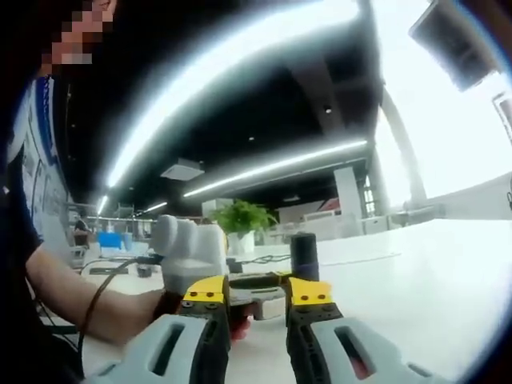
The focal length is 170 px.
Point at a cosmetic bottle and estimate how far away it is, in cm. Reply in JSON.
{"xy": [303, 257], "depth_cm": 19.7}
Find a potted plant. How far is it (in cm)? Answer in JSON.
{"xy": [242, 220], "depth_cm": 89.7}
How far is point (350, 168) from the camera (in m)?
4.407
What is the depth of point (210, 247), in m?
0.142
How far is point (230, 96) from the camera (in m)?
2.060
